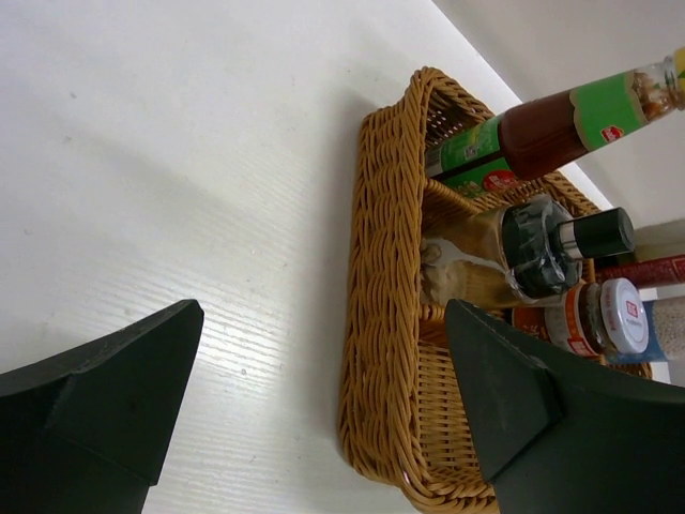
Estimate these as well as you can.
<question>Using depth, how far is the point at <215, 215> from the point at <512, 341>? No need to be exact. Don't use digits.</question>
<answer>eighteen centimetres</answer>
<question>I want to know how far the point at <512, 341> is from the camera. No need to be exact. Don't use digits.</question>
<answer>ten centimetres</answer>
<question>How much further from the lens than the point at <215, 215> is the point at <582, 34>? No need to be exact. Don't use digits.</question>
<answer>twenty-six centimetres</answer>
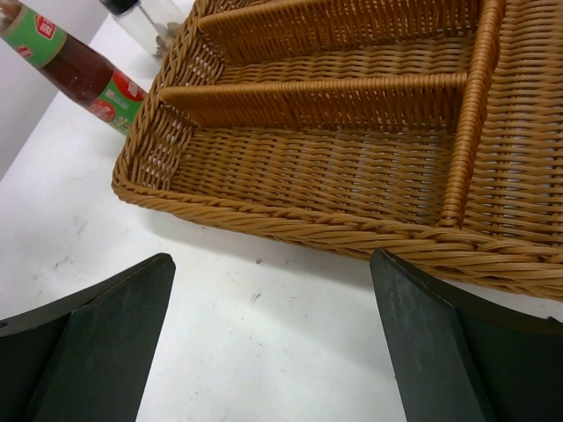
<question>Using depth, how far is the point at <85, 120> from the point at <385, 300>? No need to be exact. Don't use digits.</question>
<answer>fifty-two centimetres</answer>
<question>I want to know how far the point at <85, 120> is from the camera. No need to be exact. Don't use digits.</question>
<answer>fifty centimetres</answer>
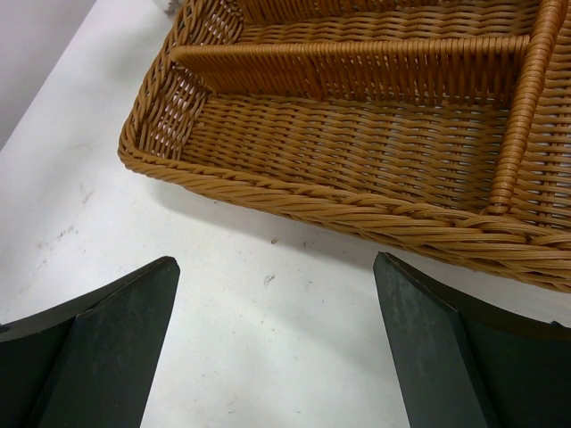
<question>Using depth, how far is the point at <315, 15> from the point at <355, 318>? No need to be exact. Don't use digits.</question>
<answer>twenty-five centimetres</answer>
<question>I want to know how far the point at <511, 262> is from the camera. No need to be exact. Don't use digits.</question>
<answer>thirteen centimetres</answer>
